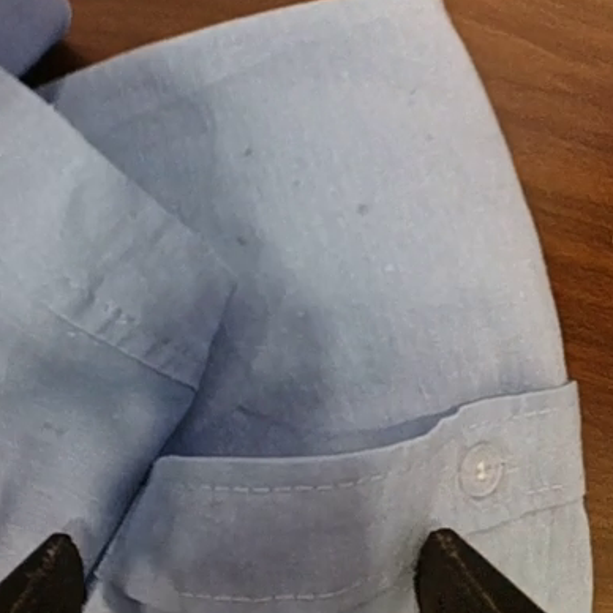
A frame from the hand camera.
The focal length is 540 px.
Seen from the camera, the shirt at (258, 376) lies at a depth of 124 mm.
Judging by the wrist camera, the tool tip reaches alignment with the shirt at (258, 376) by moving up.
